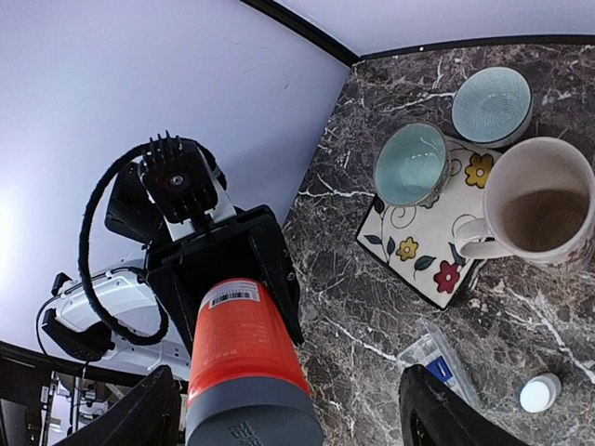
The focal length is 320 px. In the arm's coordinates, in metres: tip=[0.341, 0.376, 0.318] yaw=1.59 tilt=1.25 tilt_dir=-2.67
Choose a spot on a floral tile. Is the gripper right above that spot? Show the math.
Floral tile: pixel (410, 239)
Where the gripper would land: (523, 368)
Gap right in the image ~ -0.107 m
Gap up in the image ~ 0.205 m
Image right, in the arm's axes = (cos(yaw), sin(yaw)) = (cos(1.59), sin(1.59)) = (-0.019, 1.000)
Image up, in the arm's axes = (-sin(yaw), cos(yaw)) = (-1.000, -0.019)
Move = gap right * image right + gap up * image up = -0.107 * (-0.019, 1.000) + 0.205 * (-1.000, -0.019) = (-0.203, -0.111) m
Goal = tip + move = (0.341, 0.376) + (-0.203, -0.111) = (0.138, 0.265) m
Length of the move = sqrt((-0.203)**2 + (-0.111)**2) = 0.231 m
Lined up (within 0.02 m)? 0.231 >= 0.02, so no
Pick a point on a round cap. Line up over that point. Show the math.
Round cap: pixel (535, 395)
Where the gripper would land: (523, 368)
Gap right in the image ~ 0.022 m
Gap up in the image ~ -0.028 m
Image right, in the arm's axes = (cos(yaw), sin(yaw)) = (cos(1.59), sin(1.59)) = (-0.019, 1.000)
Image up, in the arm's axes = (-sin(yaw), cos(yaw)) = (-1.000, -0.019)
Move = gap right * image right + gap up * image up = 0.022 * (-0.019, 1.000) + (-0.028) * (-1.000, -0.019) = (0.028, 0.023) m
Goal = tip + move = (0.341, 0.376) + (0.028, 0.023) = (0.369, 0.399) m
Length of the move = sqrt(0.028**2 + 0.023**2) = 0.036 m
Already lined up (within 0.02 m)? 0.036 >= 0.02, so no
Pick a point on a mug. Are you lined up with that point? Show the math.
Mug: pixel (537, 218)
Where the gripper would land: (523, 368)
Gap right in the image ~ 0.067 m
Gap up in the image ~ 0.137 m
Image right, in the arm's axes = (cos(yaw), sin(yaw)) = (cos(1.59), sin(1.59)) = (-0.019, 1.000)
Image up, in the arm's axes = (-sin(yaw), cos(yaw)) = (-1.000, -0.019)
Move = gap right * image right + gap up * image up = 0.067 * (-0.019, 1.000) + 0.137 * (-1.000, -0.019) = (-0.138, 0.064) m
Goal = tip + move = (0.341, 0.376) + (-0.138, 0.064) = (0.203, 0.440) m
Length of the move = sqrt((-0.138)**2 + 0.064**2) = 0.152 m
Lined up (within 0.02 m)? 0.152 >= 0.02, so no
